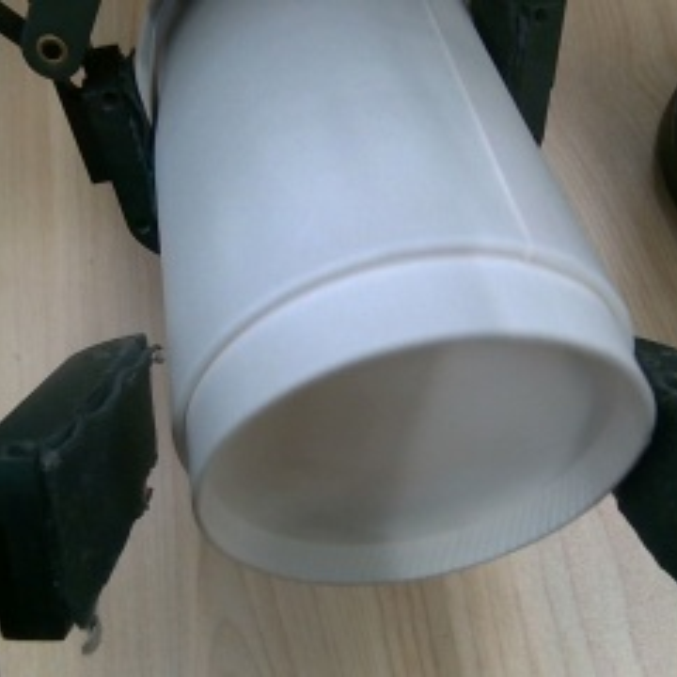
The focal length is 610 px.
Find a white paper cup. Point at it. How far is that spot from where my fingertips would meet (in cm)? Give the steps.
Where the fingertips would meet: pixel (371, 385), depth ≈ 11.2 cm
White paper cup: pixel (413, 396), depth ≈ 6.7 cm
Ahead = object depth - fingertip depth = 6.7 - 11.2 = -4.5 cm
Right of the fingertips ≈ 0.1 cm
Down from the fingertips ≈ -0.2 cm
Distance = √(ahead² + right² + down²) = √((-4.5)² + 0.1² + (-0.2)²) = 4.5 cm
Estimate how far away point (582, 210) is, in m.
0.205
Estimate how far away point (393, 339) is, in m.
0.060
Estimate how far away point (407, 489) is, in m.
0.080
